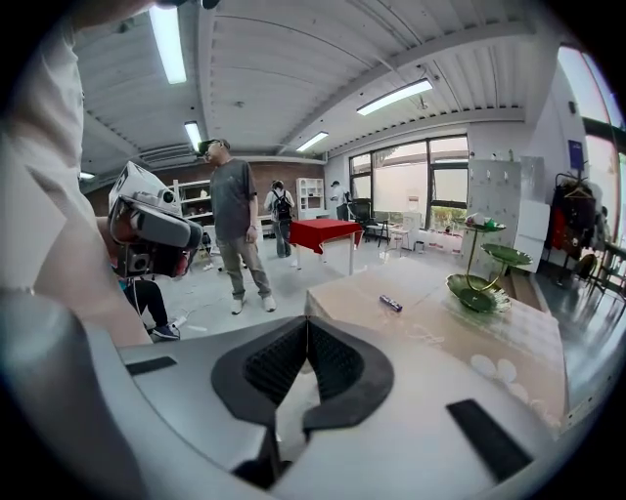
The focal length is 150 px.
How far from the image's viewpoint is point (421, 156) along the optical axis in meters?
2.740

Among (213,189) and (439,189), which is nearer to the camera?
(213,189)

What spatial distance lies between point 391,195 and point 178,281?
17.417ft

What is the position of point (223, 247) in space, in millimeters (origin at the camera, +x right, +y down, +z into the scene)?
(-787, 17, 1243)

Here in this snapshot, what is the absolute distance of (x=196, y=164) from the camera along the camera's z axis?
3.256 m

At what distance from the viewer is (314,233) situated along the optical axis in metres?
1.674

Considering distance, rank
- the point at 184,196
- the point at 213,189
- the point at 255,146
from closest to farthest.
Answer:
the point at 213,189, the point at 184,196, the point at 255,146

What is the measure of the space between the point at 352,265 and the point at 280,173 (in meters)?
4.123

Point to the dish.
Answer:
(475,296)

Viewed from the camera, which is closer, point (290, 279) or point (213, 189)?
point (213, 189)

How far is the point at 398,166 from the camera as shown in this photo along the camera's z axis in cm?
333.7

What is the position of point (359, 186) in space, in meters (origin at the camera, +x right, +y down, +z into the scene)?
(1.676, -2.021, 4.662)

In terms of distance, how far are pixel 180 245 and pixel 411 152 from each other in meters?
4.530

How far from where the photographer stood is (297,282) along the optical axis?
2.053 metres

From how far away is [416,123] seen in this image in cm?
225.3

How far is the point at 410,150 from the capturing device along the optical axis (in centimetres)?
292.6

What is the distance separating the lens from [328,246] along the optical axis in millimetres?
1751

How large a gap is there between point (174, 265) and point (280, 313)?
147.6 cm
